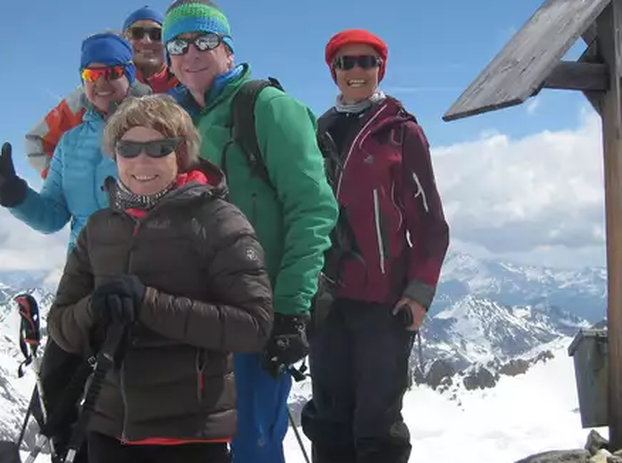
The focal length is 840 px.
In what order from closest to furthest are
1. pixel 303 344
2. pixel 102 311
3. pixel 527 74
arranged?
pixel 102 311 → pixel 303 344 → pixel 527 74

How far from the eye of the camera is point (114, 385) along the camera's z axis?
14.1ft

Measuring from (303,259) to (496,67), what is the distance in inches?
102

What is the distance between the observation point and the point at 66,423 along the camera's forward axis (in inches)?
184

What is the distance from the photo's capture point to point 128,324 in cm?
403

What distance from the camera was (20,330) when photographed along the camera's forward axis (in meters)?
5.09

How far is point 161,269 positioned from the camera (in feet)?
13.7

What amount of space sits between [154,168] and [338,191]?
6.65ft

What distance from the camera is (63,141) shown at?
6.00m

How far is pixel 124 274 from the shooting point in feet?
13.1

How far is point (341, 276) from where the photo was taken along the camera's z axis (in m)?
5.92

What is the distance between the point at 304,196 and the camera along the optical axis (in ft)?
15.6

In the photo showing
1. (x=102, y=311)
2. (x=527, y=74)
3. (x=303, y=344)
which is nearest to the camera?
(x=102, y=311)

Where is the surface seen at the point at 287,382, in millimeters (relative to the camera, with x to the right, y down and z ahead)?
(-135, 882, 4913)

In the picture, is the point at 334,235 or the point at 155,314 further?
the point at 334,235

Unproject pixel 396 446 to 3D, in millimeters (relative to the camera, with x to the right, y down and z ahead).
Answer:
(607, 1516, 5902)

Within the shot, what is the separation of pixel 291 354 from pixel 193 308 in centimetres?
78

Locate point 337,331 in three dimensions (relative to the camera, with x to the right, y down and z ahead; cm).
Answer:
(19, 73, 613)

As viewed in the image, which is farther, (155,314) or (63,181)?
(63,181)

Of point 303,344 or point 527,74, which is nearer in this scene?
point 303,344

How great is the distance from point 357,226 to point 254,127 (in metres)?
1.40

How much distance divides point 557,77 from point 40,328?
386 cm

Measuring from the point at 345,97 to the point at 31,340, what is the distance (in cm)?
280
